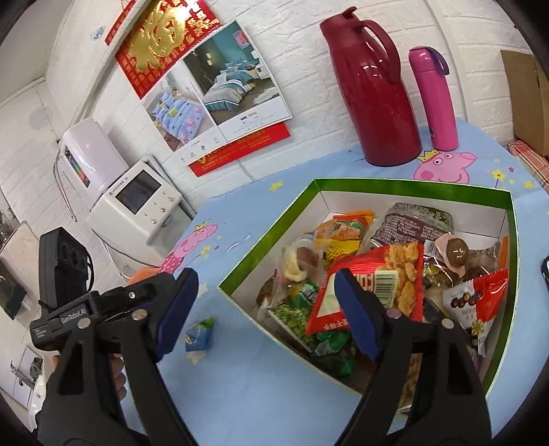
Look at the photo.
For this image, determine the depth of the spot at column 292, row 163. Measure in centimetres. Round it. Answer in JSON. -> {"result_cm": 56}
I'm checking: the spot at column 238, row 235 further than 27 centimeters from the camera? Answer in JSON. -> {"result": true}
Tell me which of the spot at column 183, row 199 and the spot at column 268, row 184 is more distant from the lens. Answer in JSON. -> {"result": "spot at column 183, row 199"}
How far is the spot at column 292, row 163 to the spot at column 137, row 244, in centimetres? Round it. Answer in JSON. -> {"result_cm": 59}
